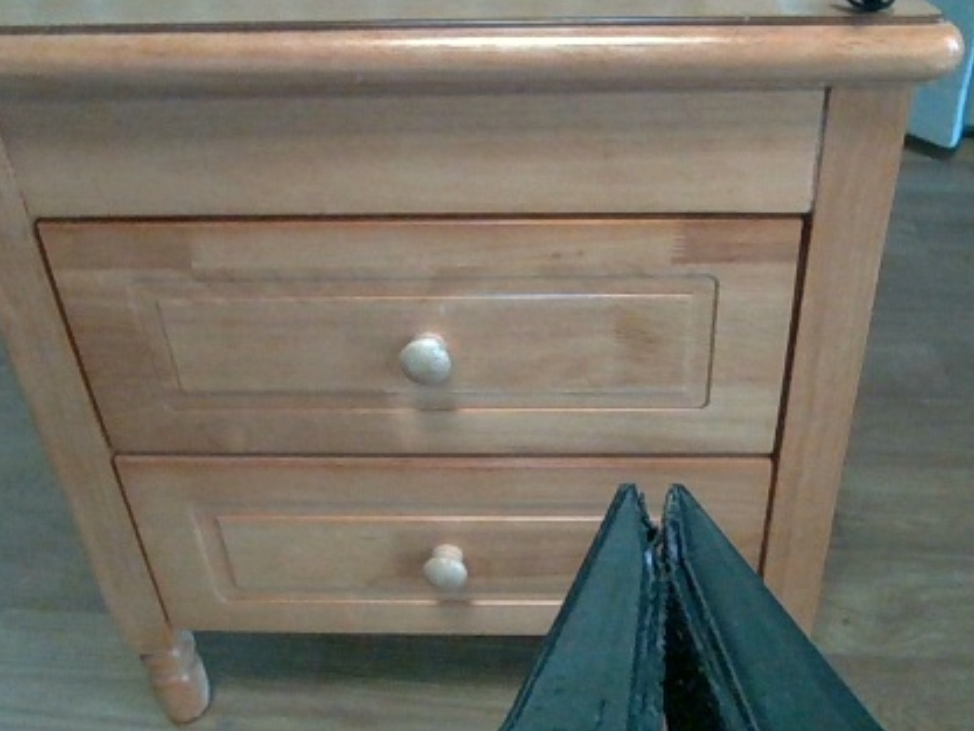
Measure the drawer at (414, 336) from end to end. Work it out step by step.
Real span ≈ 37.2 cm
Edge pixels: (74, 338), (788, 334)
Span in the image = √((788 − 74)² + (338 − 334)²) = 714 px
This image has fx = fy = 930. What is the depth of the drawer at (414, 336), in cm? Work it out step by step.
Distance = focal length × real span / span in the image = 930 × 37.2 / 714 = 48.5 cm
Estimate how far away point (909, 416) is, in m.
0.940
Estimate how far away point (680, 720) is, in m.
0.081
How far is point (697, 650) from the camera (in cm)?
7.4
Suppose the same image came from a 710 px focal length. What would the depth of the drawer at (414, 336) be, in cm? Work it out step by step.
Distance = focal length × real span / span in the image = 710 × 37.2 / 714 = 37.0 cm
